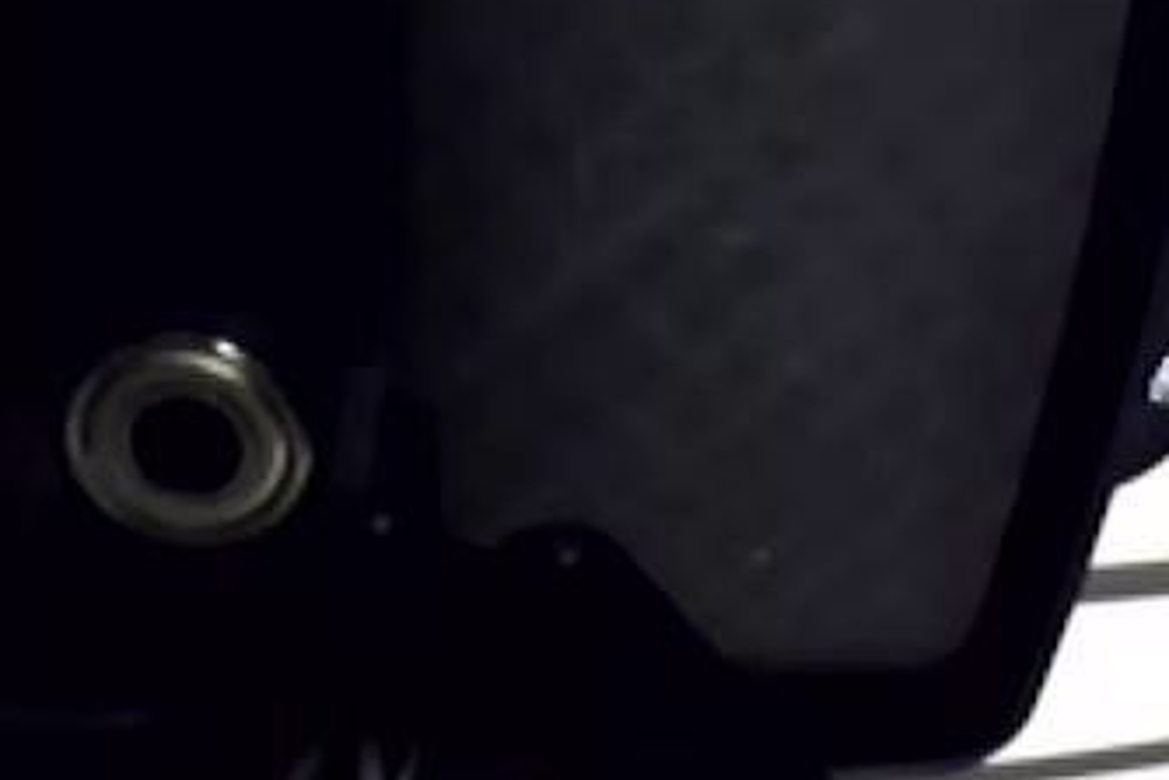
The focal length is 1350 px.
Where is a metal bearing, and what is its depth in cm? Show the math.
Location: (176, 372)
Edges: (68, 440), (306, 440)
Span in the image = 306 - 68 = 238 px
Physical span ≈ 3.4 cm
Depth = focal length × physical span / span in the image = 1350 × 3.4 / 238 = 19.3 cm
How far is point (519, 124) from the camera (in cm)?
17.4
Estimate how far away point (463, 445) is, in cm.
19.5
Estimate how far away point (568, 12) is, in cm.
16.7
